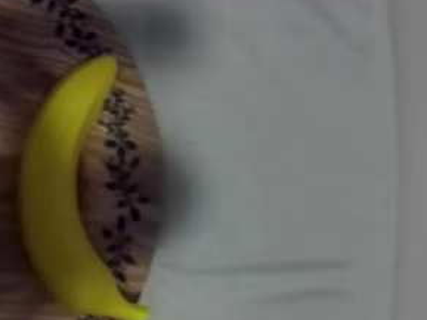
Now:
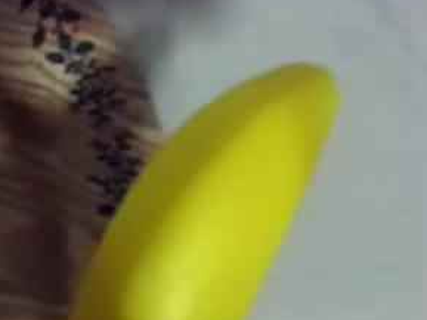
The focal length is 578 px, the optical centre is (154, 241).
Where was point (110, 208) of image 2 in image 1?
[112, 143]
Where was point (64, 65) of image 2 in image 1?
[77, 48]
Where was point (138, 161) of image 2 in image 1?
[130, 110]
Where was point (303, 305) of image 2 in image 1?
[266, 225]
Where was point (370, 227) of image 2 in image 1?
[316, 166]
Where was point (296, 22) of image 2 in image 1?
[242, 15]
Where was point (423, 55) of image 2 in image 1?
[351, 34]
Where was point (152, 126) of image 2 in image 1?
[139, 86]
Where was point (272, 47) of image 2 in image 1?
[225, 33]
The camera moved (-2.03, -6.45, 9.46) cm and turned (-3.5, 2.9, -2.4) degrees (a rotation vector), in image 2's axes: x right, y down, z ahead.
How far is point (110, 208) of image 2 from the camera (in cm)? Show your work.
In image 1: (112, 143)
Lens distortion: small
Corrected for the turn = (112, 143) rotated by (3.5, -2.9, 2.4) degrees = (87, 103)
Parallax in y = 103 - 208 = -105 px
Pixels from centre = 103 - 241 = -138 px
Depth = (focal length · move down - pixels from centre · move ahead) / parallax = (578 · (-6.45) - (-138) · 9.46) / (-105) = (-3728.1 - (-1305.48)) / (-105) = -2422.62 / (-105) = 23.1 cm
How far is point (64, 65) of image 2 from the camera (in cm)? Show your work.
In image 1: (77, 48)
Lens distortion: too large to triangulate
Depth by eye ≈ 20.7 cm
